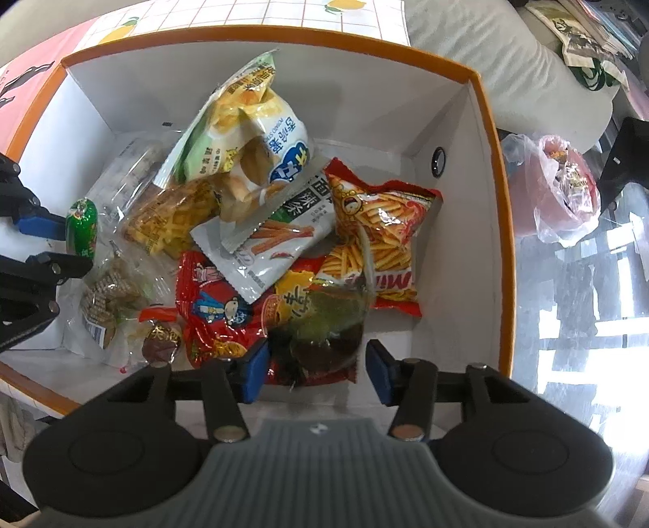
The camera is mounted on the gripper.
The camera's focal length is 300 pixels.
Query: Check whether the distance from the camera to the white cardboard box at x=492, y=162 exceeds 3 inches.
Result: yes
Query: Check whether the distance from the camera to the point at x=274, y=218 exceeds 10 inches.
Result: no
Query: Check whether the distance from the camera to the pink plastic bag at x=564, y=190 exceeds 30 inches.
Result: no
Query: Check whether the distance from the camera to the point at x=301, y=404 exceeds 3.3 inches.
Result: yes
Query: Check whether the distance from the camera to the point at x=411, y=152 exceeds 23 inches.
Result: no
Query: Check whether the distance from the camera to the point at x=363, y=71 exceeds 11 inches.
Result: no
